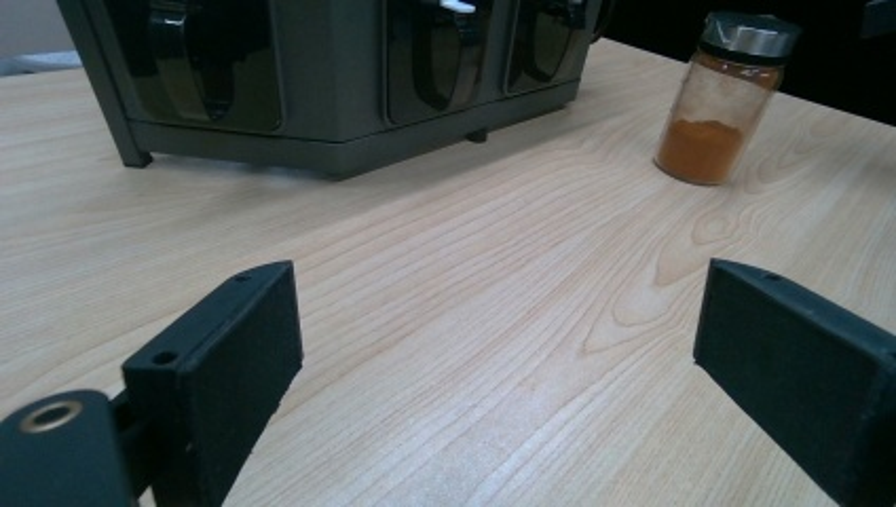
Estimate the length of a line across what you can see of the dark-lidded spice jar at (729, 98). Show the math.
Physical size ≈ 5.0 cm
Edge pixels: (683, 81), (764, 112)
Apparent size = √((764 − 683)² + (112 − 81)²) = 87 px
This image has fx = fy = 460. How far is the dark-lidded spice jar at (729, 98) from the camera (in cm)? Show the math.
Depth = focal length × physical size ÷ apparent size = 460 × 5.0 ÷ 87 = 26.4 cm
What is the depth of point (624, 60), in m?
0.529
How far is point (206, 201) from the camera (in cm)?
23.2
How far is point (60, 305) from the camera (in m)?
0.171
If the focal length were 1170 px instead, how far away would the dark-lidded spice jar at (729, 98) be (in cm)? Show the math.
Depth = focal length × physical size ÷ apparent size = 1170 × 5.0 ÷ 87 = 67.2 cm
